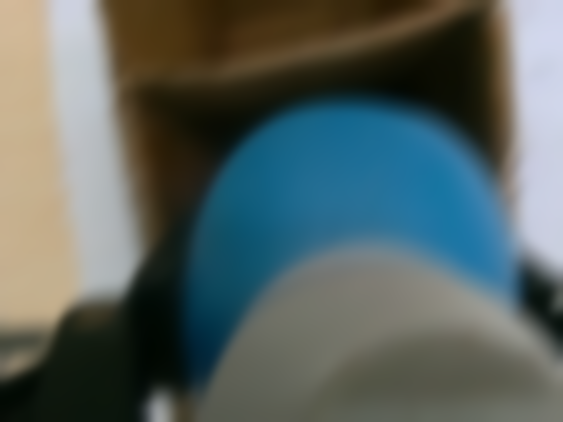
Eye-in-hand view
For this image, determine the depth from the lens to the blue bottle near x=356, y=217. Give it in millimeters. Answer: 78
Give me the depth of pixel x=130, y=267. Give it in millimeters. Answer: 291
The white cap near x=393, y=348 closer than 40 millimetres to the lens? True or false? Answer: false
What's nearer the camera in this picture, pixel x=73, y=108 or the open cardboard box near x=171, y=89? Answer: open cardboard box near x=171, y=89
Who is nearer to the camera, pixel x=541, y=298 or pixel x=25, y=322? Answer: pixel x=541, y=298
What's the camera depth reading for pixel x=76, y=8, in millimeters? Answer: 278
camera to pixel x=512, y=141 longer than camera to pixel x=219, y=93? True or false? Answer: false
